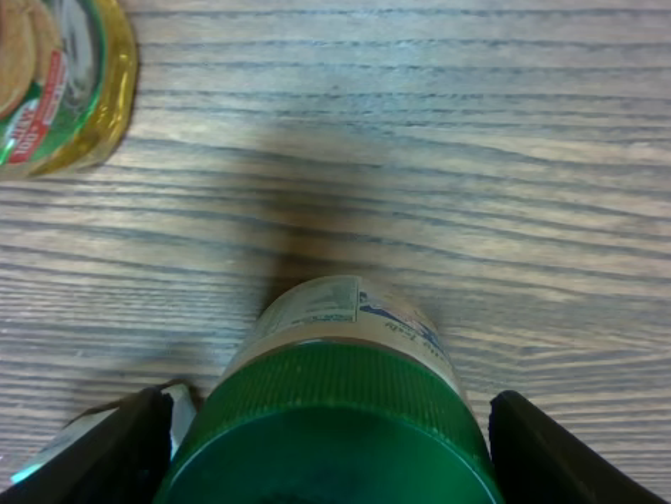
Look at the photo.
### How far ahead along the tool axis is the bottle at (16, 60) from the TCP? A rough figure will do. Don't use digits.
twenty-five millimetres

### Aligning with the bottle at (16, 60). Lateral correction? Vertical correction? A rough figure will do. Don't use digits.
sixty-five millimetres left and sixty-seven millimetres up

### How distant is the green lid from the gripper fingertips? A rough figure will do. Don't use digits.
twenty-six millimetres

